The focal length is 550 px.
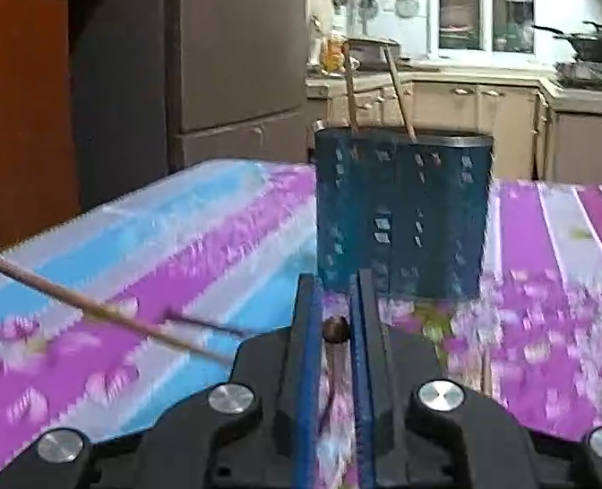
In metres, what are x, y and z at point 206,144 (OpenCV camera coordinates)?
(-0.207, -0.214, 1.175)

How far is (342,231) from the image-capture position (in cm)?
46.1

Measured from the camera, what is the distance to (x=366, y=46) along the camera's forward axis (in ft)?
9.974

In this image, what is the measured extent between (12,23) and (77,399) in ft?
2.950

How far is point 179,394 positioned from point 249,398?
28.0 cm

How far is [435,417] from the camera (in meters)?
0.078

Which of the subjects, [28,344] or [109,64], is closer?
[28,344]

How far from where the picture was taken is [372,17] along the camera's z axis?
354.5 cm

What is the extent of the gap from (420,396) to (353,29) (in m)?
3.757

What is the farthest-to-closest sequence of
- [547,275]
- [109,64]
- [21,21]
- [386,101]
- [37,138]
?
[386,101] > [109,64] > [37,138] > [21,21] > [547,275]

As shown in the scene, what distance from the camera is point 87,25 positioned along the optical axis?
115.7 centimetres

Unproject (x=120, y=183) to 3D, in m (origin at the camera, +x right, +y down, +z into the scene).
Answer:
(-0.421, -0.133, 1.230)

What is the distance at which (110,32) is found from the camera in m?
1.126

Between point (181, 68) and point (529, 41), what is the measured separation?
10.150ft

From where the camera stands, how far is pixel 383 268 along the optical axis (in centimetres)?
45.9

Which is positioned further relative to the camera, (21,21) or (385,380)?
(21,21)

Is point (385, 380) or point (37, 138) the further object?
point (37, 138)

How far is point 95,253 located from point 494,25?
3.576m

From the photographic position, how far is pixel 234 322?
43.5 cm

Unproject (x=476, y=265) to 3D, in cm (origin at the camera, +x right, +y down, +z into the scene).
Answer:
(14.7, 2.0, 44.9)

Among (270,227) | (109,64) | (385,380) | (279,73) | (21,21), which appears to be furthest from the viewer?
(279,73)

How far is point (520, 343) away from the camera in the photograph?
1.263 ft

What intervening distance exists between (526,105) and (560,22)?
75.9 cm
